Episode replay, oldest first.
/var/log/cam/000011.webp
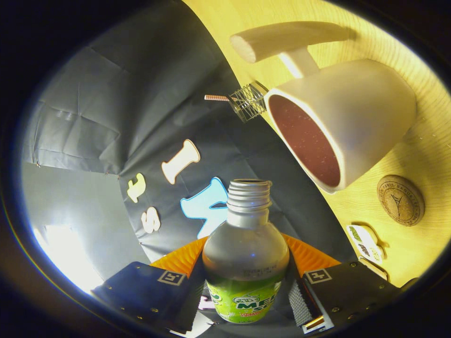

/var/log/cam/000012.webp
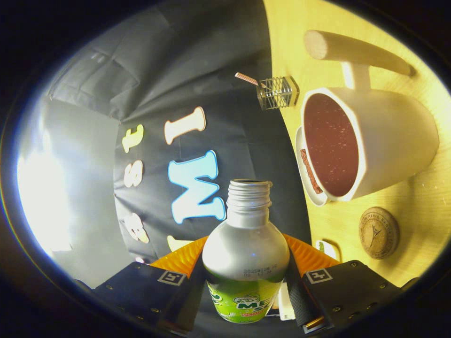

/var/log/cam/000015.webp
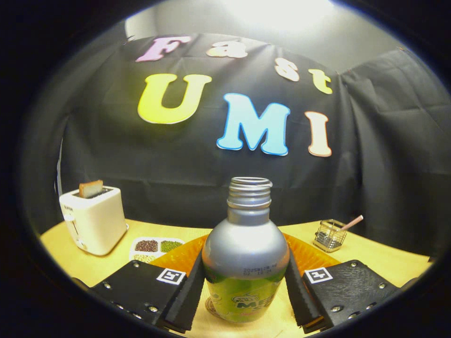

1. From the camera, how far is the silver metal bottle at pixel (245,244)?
85 mm
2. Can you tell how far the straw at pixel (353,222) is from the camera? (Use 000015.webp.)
310 mm
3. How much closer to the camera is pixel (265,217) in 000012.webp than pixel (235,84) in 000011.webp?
629 mm
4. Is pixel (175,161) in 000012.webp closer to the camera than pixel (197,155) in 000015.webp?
no
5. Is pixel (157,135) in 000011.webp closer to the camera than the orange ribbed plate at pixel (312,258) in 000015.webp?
no
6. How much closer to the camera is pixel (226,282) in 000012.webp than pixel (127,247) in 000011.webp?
939 mm
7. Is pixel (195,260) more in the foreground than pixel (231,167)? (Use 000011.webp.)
yes
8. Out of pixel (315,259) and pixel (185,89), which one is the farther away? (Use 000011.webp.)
pixel (185,89)
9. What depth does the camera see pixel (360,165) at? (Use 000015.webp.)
671 mm
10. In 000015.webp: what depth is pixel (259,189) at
95 mm
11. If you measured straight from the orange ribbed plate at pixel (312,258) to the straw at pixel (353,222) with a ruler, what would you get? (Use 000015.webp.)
401 mm
